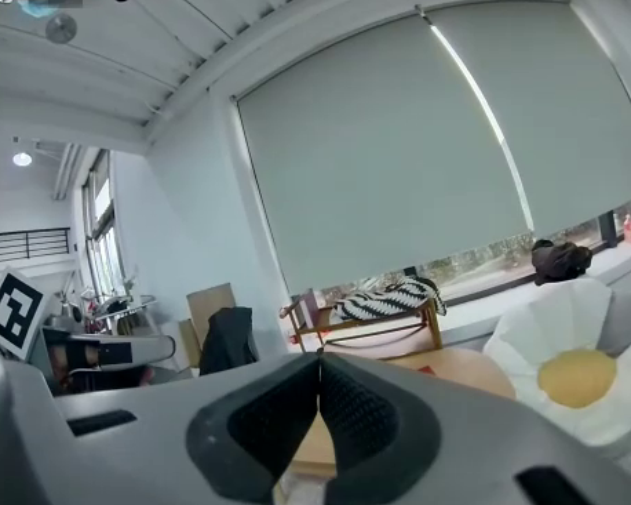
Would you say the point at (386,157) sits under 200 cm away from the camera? yep
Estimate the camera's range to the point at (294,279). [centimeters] Its depth is about 157.2 cm.
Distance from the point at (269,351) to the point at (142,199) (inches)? That's roughly 88.5 in.
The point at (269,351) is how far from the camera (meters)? 1.498 m.
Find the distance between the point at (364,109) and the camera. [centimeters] Estimated at 123.1 cm.
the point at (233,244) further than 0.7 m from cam yep
